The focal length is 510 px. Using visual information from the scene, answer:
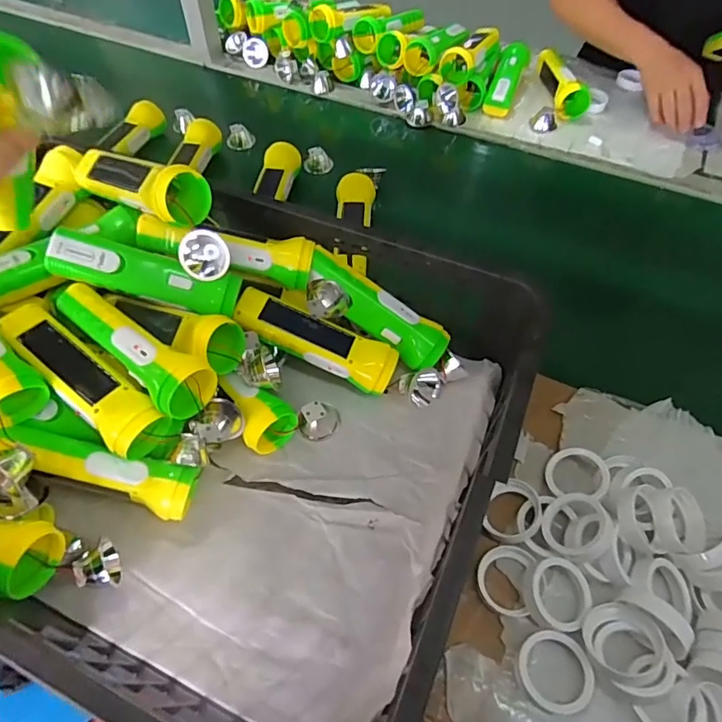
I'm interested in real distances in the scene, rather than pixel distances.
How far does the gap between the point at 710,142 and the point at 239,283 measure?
680 millimetres

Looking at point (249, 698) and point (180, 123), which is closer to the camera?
point (249, 698)

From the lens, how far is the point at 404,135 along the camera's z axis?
795 mm

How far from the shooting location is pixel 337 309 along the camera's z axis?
50.1 cm

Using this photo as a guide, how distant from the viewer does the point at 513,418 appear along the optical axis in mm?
363

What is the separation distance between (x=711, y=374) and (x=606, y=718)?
1.882 ft

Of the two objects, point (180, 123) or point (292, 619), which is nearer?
point (292, 619)

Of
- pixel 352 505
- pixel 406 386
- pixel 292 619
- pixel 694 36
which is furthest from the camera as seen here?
pixel 694 36

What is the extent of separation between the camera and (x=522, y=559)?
1.390ft

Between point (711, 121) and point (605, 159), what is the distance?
0.173 metres

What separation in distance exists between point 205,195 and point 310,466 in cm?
26.3

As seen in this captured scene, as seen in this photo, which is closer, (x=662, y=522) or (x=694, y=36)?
(x=662, y=522)

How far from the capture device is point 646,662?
0.366 metres

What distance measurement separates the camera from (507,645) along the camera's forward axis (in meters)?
0.391

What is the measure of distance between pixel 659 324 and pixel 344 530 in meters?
0.705

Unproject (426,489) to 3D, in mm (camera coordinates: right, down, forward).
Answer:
(59, 116, 456)

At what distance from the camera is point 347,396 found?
51.2cm

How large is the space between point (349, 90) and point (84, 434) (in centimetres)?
64.8

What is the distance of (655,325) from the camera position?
86.7 cm

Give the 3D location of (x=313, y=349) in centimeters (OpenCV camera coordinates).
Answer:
(-4.5, -1.1, 48.0)

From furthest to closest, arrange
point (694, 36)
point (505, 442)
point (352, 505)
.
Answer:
1. point (694, 36)
2. point (352, 505)
3. point (505, 442)

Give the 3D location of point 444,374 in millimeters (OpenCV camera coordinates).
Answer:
(83, 14, 507)

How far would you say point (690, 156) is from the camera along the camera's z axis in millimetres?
689
